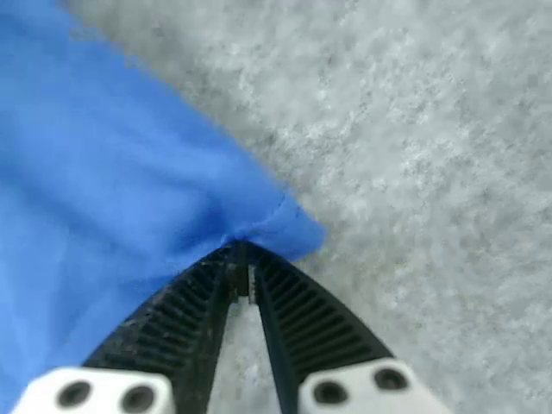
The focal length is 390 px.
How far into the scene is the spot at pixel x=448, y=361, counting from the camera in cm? about 15.4 centimetres
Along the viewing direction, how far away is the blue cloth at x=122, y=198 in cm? about 11.9 centimetres
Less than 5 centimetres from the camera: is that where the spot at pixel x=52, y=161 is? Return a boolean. false
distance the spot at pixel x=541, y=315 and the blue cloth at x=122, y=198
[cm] about 15.6 centimetres
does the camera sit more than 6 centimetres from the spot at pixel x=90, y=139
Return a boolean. true
